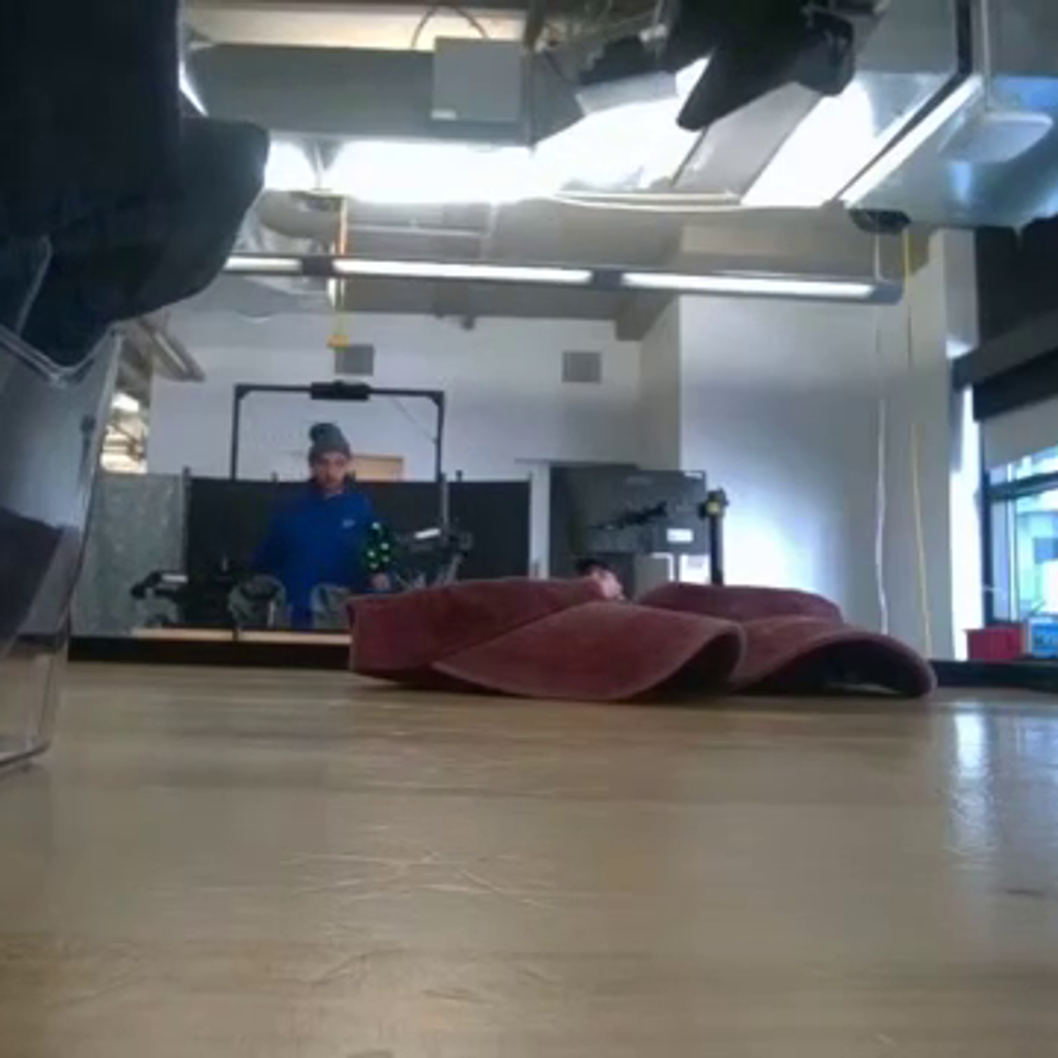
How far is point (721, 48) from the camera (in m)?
0.466
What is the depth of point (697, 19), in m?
0.414
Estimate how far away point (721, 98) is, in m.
0.458
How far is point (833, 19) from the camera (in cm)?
47.6
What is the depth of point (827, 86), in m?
0.499
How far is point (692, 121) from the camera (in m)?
0.462
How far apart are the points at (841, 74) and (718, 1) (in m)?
0.120
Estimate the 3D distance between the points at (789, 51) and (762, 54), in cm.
1.2
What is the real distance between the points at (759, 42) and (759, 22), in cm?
1.2
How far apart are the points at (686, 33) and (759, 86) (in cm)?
6.5
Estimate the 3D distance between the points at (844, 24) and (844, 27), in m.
0.002
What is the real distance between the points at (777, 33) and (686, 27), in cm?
7.2
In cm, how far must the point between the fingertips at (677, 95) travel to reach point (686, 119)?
2.1
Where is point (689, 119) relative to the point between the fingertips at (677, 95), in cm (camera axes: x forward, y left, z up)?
1.8, -1.0, -0.3
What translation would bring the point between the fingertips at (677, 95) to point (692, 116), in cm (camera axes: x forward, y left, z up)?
1.8, -1.2, -0.2
